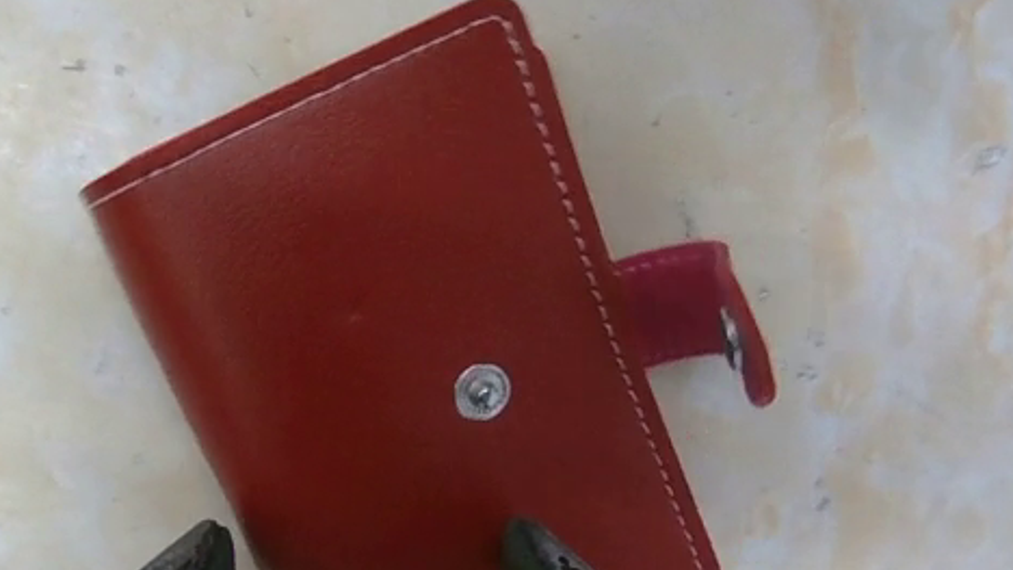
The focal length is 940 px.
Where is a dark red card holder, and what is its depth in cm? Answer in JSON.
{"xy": [408, 334], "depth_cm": 13.7}
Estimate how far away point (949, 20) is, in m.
0.18
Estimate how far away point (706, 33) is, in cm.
16.9
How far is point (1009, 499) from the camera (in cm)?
20.4
